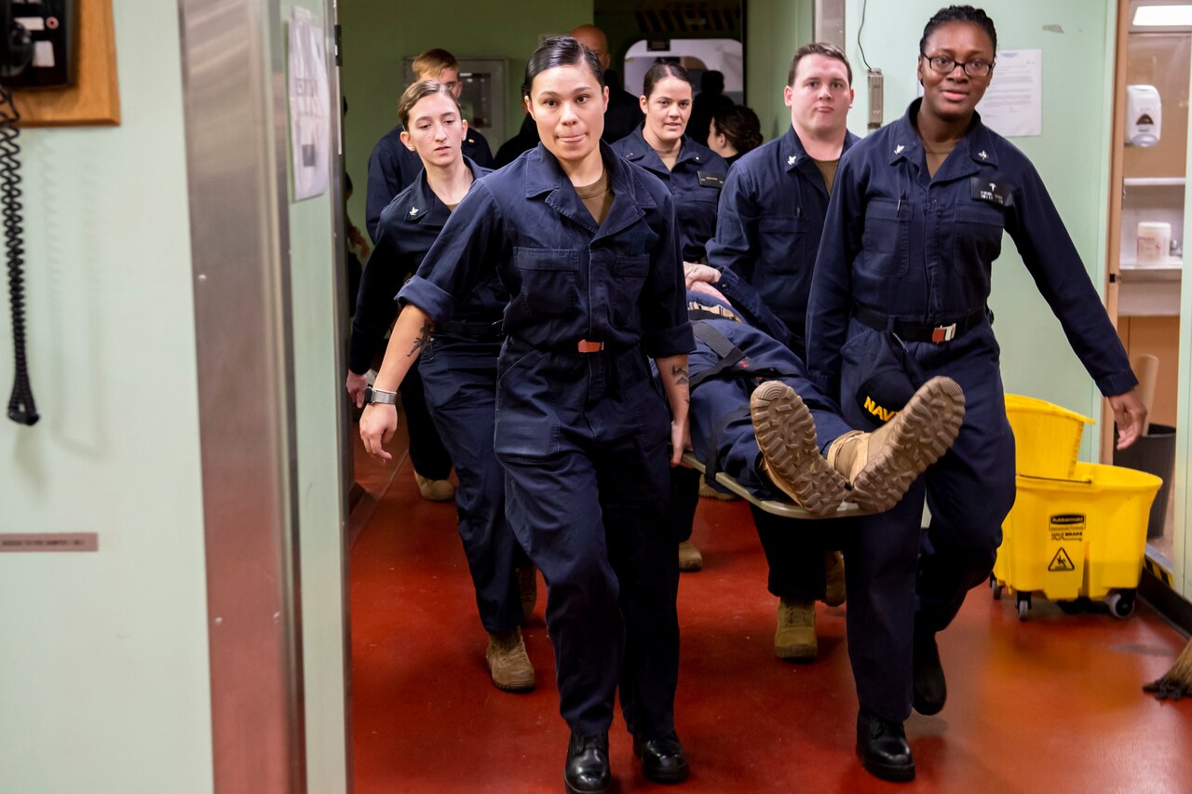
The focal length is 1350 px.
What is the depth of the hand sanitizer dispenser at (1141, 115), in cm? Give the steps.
Opposite edges: (1144, 84), (1142, 147)
Actual size ≈ 26.0 cm
Size in pixels = √((1144 - 1142)² + (147 - 84)²) = 63 px
Distance = focal length · actual size / size in pixels = 1350 · 26.0 / 63 = 557.1 cm
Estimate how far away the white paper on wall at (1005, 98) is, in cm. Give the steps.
Opposite edges: (1009, 50), (1009, 137)
Actual size ≈ 31.9 cm
Size in pixels = 137 - 50 = 87 px
Distance = focal length · actual size / size in pixels = 1350 · 31.9 / 87 = 495.0 cm
